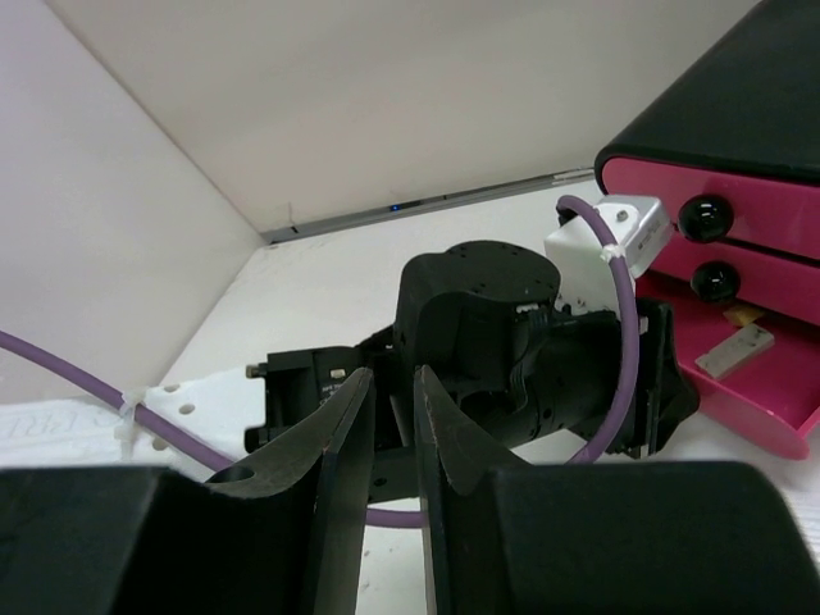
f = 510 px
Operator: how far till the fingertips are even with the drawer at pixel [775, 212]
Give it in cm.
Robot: 13.9
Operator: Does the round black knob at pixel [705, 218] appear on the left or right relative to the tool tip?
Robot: right
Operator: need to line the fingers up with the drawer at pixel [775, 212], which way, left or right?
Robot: right
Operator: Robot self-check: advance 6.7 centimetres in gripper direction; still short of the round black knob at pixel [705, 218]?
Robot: yes
